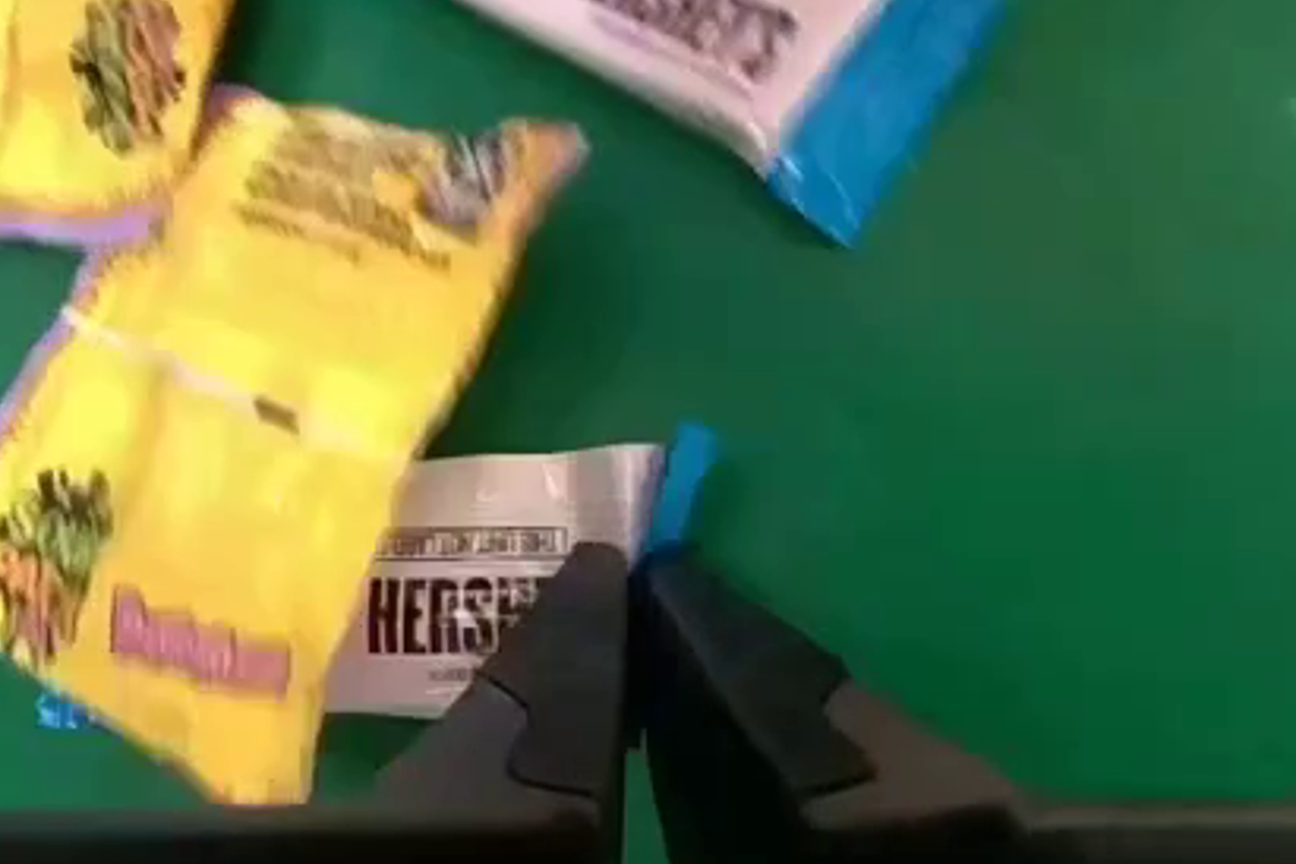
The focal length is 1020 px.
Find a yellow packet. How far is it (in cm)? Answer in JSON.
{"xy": [152, 540], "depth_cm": 11.8}
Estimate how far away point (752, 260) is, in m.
0.119
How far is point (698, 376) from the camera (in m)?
0.118
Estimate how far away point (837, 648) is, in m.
0.107
